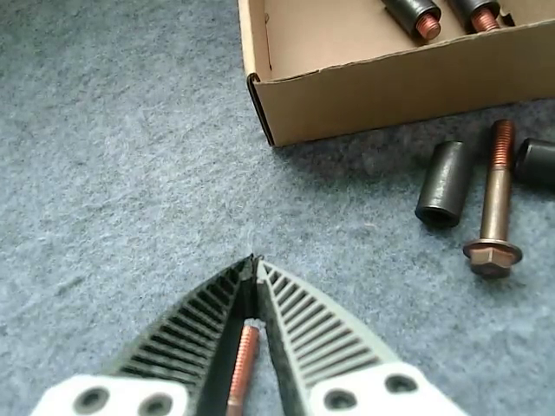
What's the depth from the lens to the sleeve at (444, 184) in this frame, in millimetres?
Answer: 163 millimetres
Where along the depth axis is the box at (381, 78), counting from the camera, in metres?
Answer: 0.164 metres
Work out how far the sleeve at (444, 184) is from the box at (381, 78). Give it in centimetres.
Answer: 5.1 centimetres
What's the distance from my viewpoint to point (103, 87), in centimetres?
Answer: 25.1 centimetres
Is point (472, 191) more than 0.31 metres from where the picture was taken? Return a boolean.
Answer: False
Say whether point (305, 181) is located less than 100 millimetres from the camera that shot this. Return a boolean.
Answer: False
